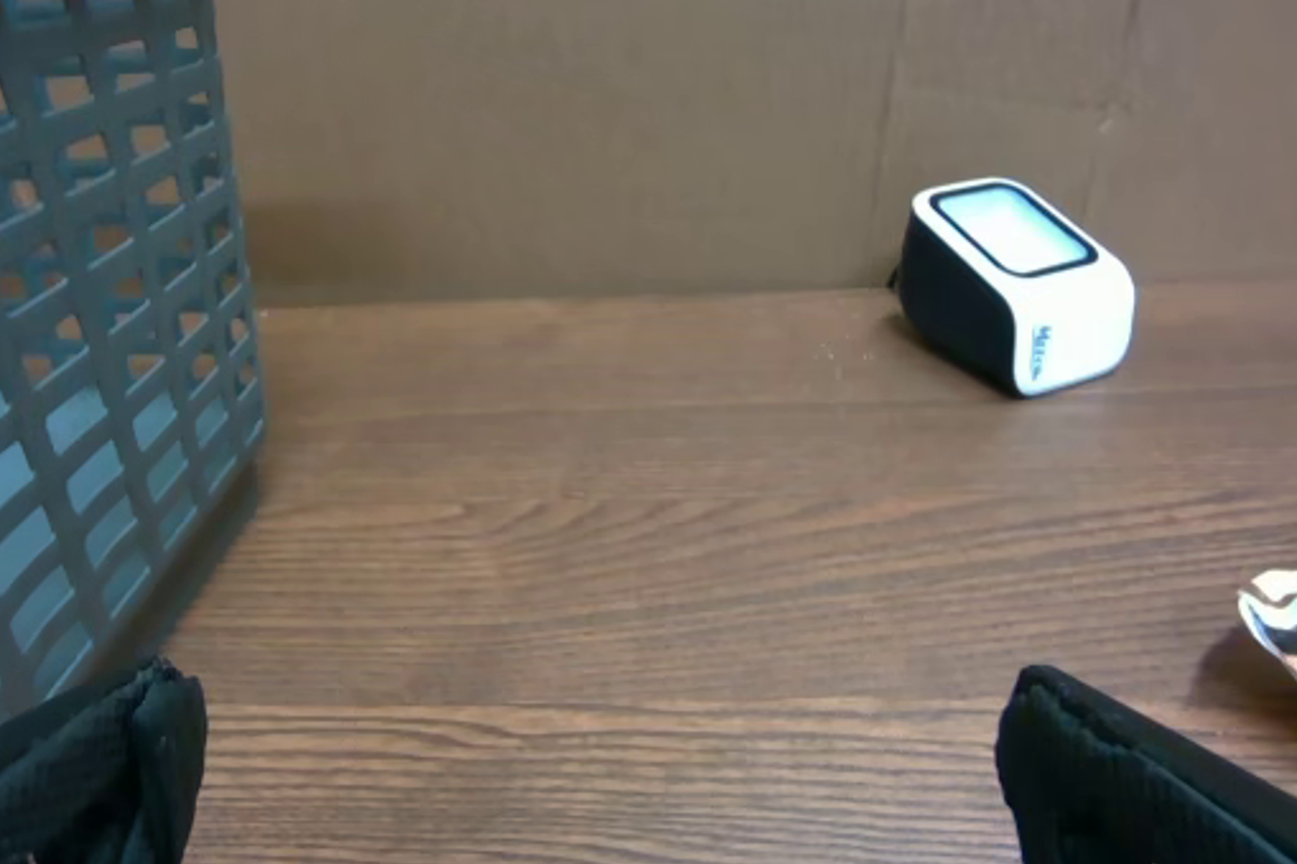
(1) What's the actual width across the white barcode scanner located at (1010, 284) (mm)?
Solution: 105
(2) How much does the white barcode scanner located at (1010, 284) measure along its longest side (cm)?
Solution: 14.7
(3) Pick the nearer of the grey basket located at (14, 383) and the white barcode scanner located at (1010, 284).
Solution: grey basket
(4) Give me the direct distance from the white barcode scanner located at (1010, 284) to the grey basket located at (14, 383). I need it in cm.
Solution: 45.3
